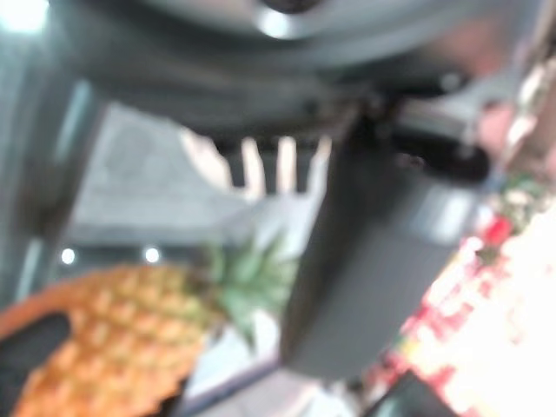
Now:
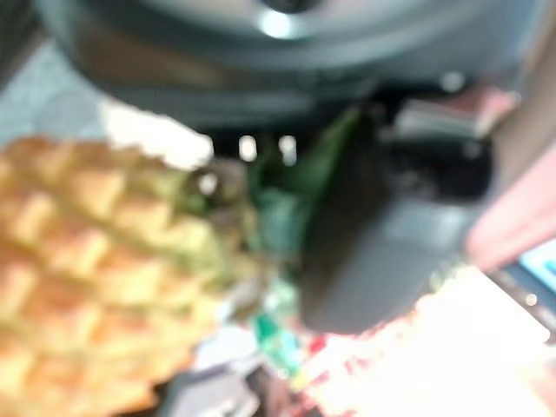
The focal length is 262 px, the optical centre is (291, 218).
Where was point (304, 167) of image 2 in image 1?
moved
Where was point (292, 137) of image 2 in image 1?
on the gripper
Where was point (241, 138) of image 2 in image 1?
on the gripper
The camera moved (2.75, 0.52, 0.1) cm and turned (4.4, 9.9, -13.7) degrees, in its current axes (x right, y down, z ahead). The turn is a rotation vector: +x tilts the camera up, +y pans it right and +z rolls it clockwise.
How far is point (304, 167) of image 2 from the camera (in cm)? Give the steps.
Same point in image 1: it moved, so can't triangulate
Depth ≈ 7.0 cm
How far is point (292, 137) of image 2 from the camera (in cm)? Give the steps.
Same point in image 1: it moves with the camera, so can't triangulate
Depth ≈ 6.8 cm
